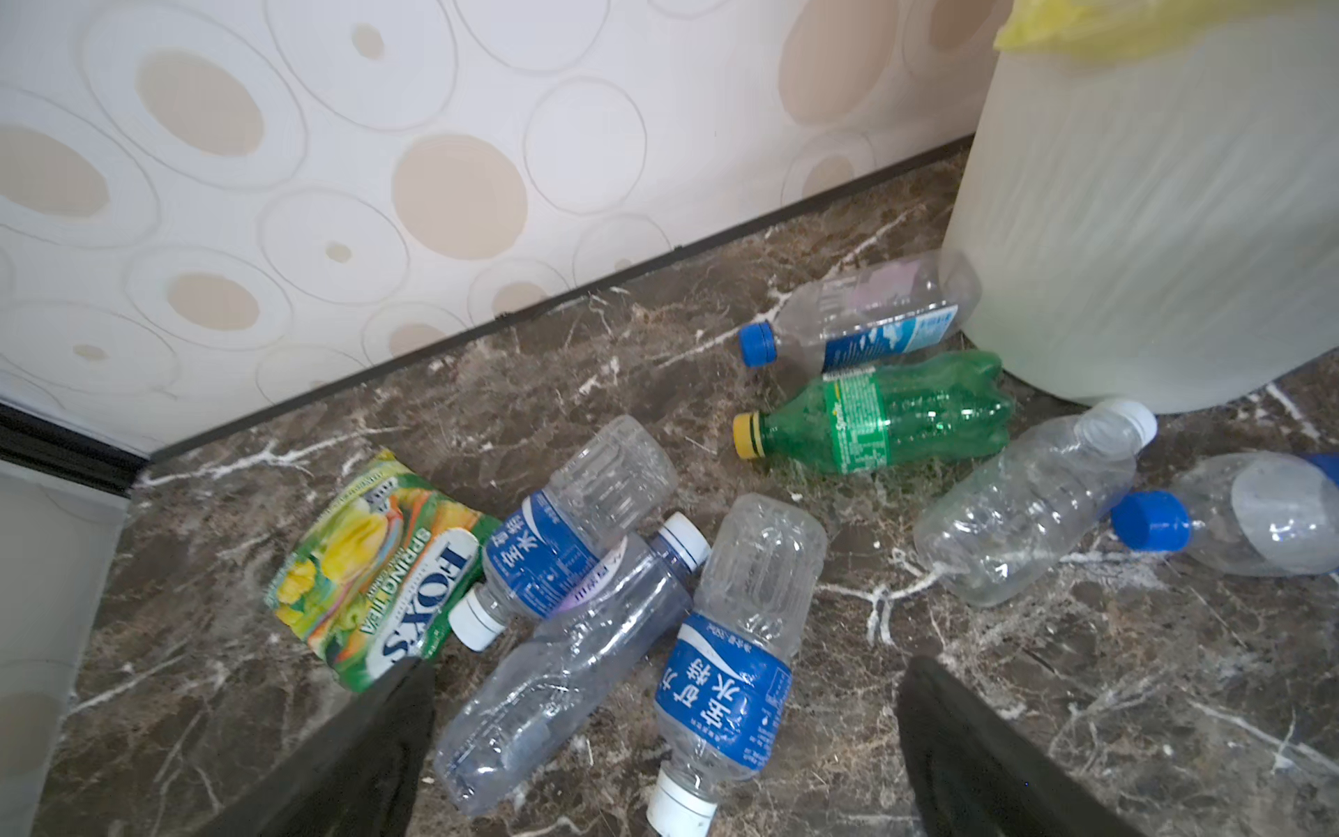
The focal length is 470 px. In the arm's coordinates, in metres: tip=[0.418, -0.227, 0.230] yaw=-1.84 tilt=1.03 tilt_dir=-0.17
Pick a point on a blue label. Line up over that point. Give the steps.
Blue label: pixel (730, 653)
Where the gripper would land: (713, 712)
Gap right in the picture ≈ 0.010 m
Gap up in the picture ≈ 0.024 m
Picture right, in the arm's axes = (cos(yaw), sin(yaw)) = (cos(-1.84), sin(-1.84)) = (-0.266, -0.964)
Picture up, in the arm's axes = (-sin(yaw), cos(yaw)) = (0.964, -0.266)
Move = gap right × picture right + gap up × picture up = 0.010 × (-0.266, -0.964) + 0.024 × (0.964, -0.266) = (0.020, -0.016) m
Target = tip + move = (0.418, -0.227) + (0.020, -0.016) = (0.438, -0.243) m
Length of the move = √(0.020² + (-0.016)²) = 0.026 m
Lined up before moving (within 0.02 m)? 0.026 ≥ 0.02, so no
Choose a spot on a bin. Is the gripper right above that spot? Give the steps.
Bin: pixel (1159, 217)
Where the gripper would land: (713, 712)
Gap right in the picture ≈ 0.219 m
Gap up in the picture ≈ 0.175 m
Picture right, in the arm's axes = (cos(yaw), sin(yaw)) = (cos(-1.84), sin(-1.84)) = (-0.266, -0.964)
Picture up, in the arm's axes = (-sin(yaw), cos(yaw)) = (0.964, -0.266)
Move = gap right × picture right + gap up × picture up = 0.219 × (-0.266, -0.964) + 0.175 × (0.964, -0.266) = (0.110, -0.258) m
Target = tip + move = (0.418, -0.227) + (0.110, -0.258) = (0.528, -0.485) m
Length of the move = √(0.110² + (-0.258)²) = 0.280 m
Lined up (within 0.02 m)? 0.280 ≥ 0.02, so no
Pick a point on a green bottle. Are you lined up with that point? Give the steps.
Green bottle: pixel (883, 413)
Where the gripper would land: (713, 712)
Gap right in the picture ≈ 0.111 m
Gap up in the picture ≈ 0.142 m
Picture right, in the arm's axes = (cos(yaw), sin(yaw)) = (cos(-1.84), sin(-1.84)) = (-0.266, -0.964)
Picture up, in the arm's axes = (-sin(yaw), cos(yaw)) = (0.964, -0.266)
Move = gap right × picture right + gap up × picture up = 0.111 × (-0.266, -0.964) + 0.142 × (0.964, -0.266) = (0.107, -0.145) m
Target = tip + move = (0.418, -0.227) + (0.107, -0.145) = (0.525, -0.372) m
Length of the move = √(0.107² + (-0.145)²) = 0.180 m
Lined up (within 0.02 m)? 0.180 ≥ 0.02, so no
